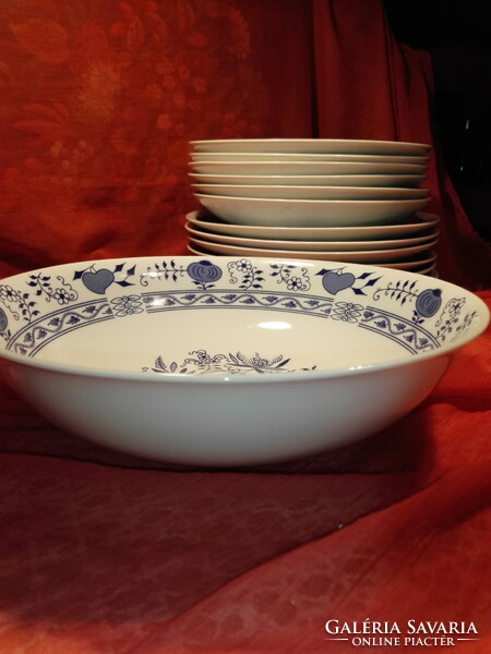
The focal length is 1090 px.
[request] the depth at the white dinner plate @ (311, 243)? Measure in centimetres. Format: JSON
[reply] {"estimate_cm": 105.9}
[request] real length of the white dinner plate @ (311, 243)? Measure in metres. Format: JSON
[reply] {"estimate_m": 0.240}
